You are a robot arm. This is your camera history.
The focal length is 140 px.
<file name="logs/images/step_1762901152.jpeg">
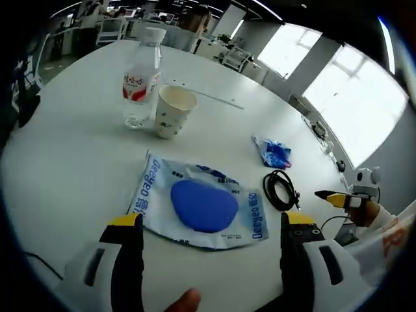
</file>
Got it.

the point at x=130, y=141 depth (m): 0.21
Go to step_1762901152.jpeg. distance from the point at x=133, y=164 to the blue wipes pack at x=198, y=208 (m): 0.12
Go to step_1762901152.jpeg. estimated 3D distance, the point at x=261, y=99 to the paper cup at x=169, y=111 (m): 0.68
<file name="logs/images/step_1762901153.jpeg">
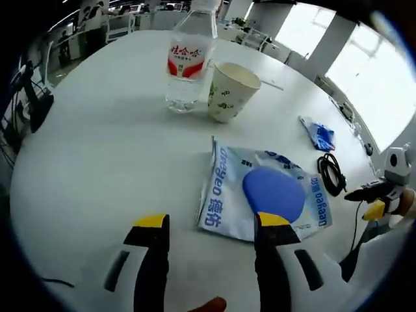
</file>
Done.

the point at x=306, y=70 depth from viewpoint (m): 1.00
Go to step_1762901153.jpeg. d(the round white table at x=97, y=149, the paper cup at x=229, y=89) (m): 0.19
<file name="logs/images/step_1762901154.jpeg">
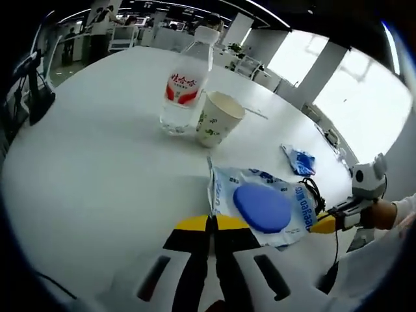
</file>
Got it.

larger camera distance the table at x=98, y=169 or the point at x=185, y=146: point at x=185, y=146
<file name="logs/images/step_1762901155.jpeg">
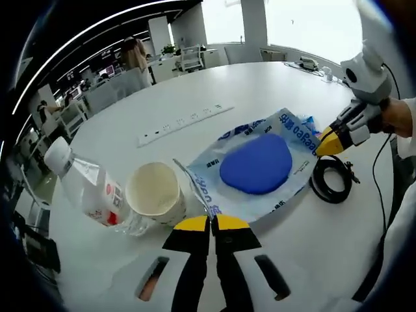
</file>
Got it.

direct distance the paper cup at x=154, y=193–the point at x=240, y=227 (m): 0.13
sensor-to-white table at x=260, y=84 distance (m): 0.52
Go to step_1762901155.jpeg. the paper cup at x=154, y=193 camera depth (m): 0.17
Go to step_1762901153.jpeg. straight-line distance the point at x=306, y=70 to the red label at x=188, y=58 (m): 1.58
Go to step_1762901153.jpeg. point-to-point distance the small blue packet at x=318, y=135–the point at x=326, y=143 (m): 0.03
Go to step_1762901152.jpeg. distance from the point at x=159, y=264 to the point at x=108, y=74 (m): 0.49
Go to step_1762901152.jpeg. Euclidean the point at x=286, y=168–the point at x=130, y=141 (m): 0.41
